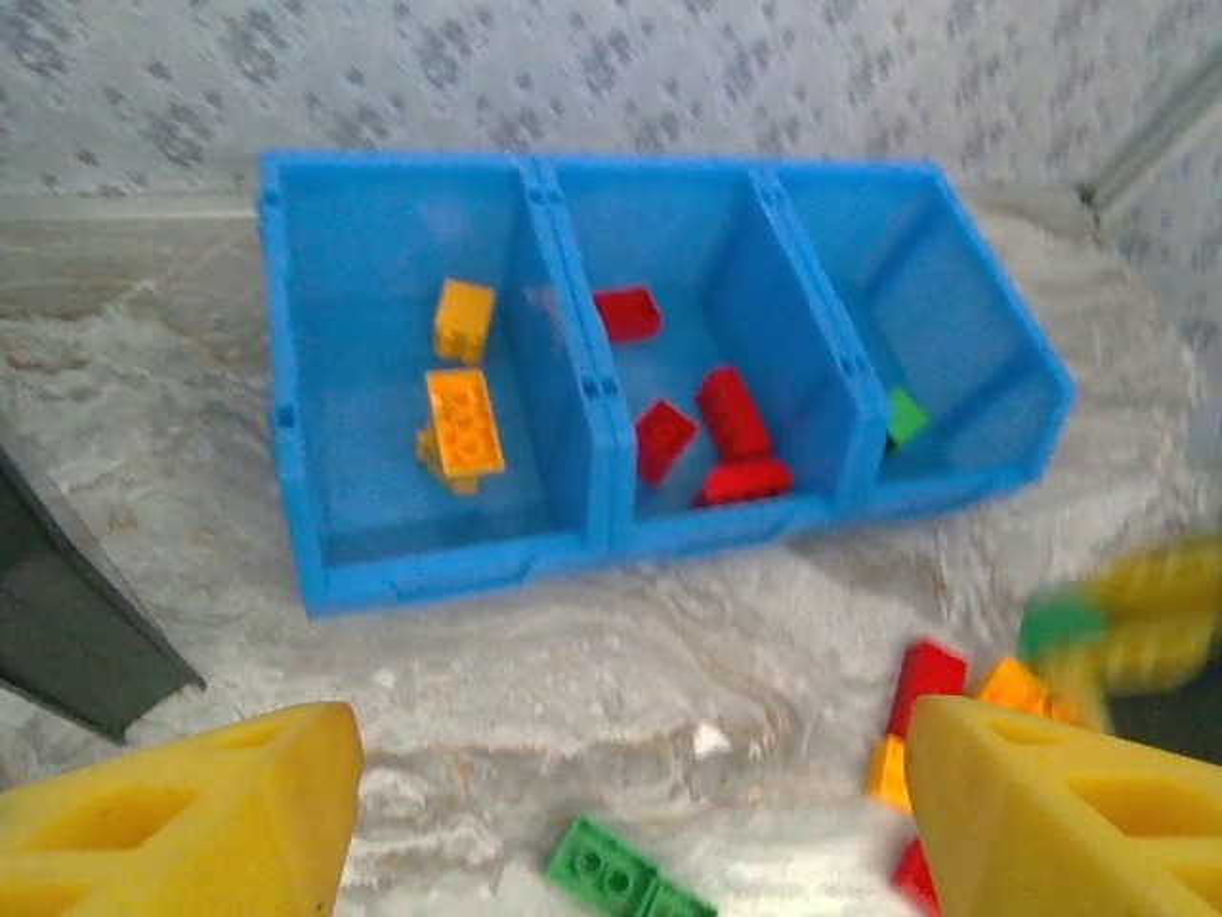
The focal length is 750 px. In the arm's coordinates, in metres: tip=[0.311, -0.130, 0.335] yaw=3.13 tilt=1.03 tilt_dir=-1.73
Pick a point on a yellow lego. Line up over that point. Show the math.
Yellow lego: at (464, 310)
Spot straight below the gripper: (471, 881)
Offset right in the picture: about -0.043 m
Offset up in the picture: about 0.316 m
Picture right, in the arm's axes = (cos(yaw), sin(yaw)) = (cos(3.13), sin(3.13)) = (-1.000, 0.012)
Picture up, in the arm's axes = (-sin(yaw), cos(yaw)) = (-0.012, -1.000)
Move = offset right * picture right + offset up * picture up = -0.043 * (-1.000, 0.012) + 0.316 * (-0.012, -1.000) = (0.039, -0.317) m
Goal = tip + move = (0.311, -0.130) + (0.039, -0.317) = (0.350, -0.447) m
Length of the move = sqrt(0.039^2 + (-0.317)^2) = 0.319 m
Lined up before moving (within 0.02 m)? 0.319 >= 0.02, so no
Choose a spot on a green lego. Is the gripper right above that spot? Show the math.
Green lego: at (1058, 619)
Spot straight below the gripper: (471, 881)
Offset right in the picture: about 0.198 m
Offset up in the picture: about 0.080 m
Picture right, in the arm's axes = (cos(yaw), sin(yaw)) = (cos(3.13), sin(3.13)) = (-1.000, 0.012)
Picture up, in the arm's axes = (-sin(yaw), cos(yaw)) = (-0.012, -1.000)
Move = offset right * picture right + offset up * picture up = 0.198 * (-1.000, 0.012) + 0.080 * (-0.012, -1.000) = (-0.199, -0.078) m
Goal = tip + move = (0.311, -0.130) + (-0.199, -0.078) = (0.112, -0.208) m
Length of the move = sqrt((-0.199)^2 + (-0.078)^2) = 0.214 m
Lined up (within 0.02 m)? 0.214 >= 0.02, so no
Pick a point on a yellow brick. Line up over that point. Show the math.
Yellow brick: at (884, 782)
Spot straight below the gripper: (471, 881)
Offset right in the picture: about 0.218 m
Offset up in the picture: about 0.052 m
Picture right, in the arm's axes = (cos(yaw), sin(yaw)) = (cos(3.13), sin(3.13)) = (-1.000, 0.012)
Picture up, in the arm's axes = (-sin(yaw), cos(yaw)) = (-0.012, -1.000)
Move = offset right * picture right + offset up * picture up = 0.218 * (-1.000, 0.012) + 0.052 * (-0.012, -1.000) = (-0.219, -0.049) m
Goal = tip + move = (0.311, -0.130) + (-0.219, -0.049) = (0.092, -0.179) m
Length of the move = sqrt((-0.219)^2 + (-0.049)^2) = 0.224 m
Lined up before moving (within 0.02 m)? 0.224 >= 0.02, so no
